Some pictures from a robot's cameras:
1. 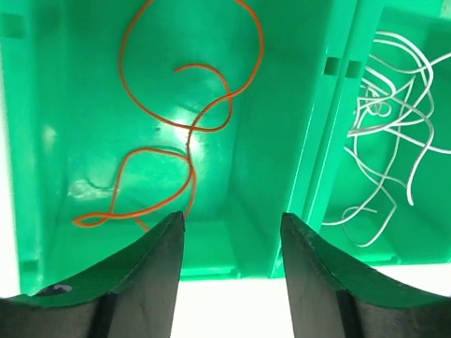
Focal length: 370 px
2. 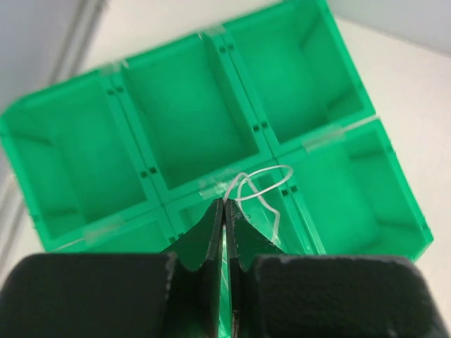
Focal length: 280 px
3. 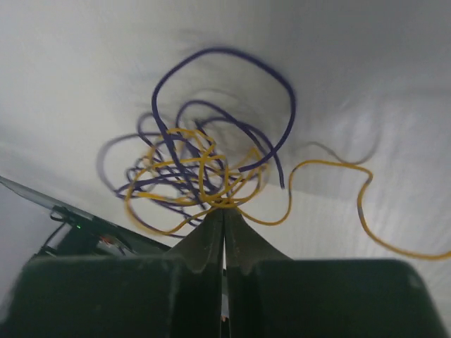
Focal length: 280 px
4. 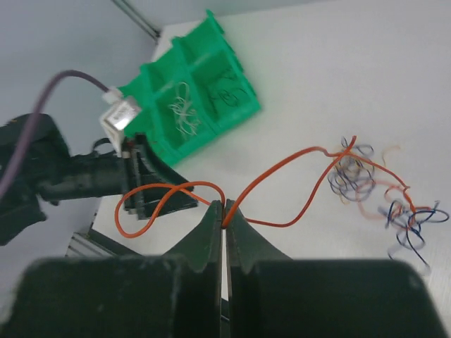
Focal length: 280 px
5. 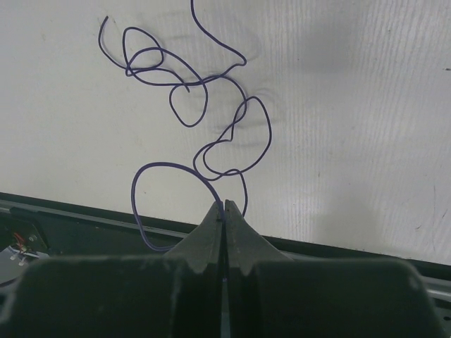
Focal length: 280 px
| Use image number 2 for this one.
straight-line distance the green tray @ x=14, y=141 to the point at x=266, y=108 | 11.1 inches |
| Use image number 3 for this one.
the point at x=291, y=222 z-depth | 7.2 inches |
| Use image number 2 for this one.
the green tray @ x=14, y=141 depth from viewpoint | 10.7 inches |
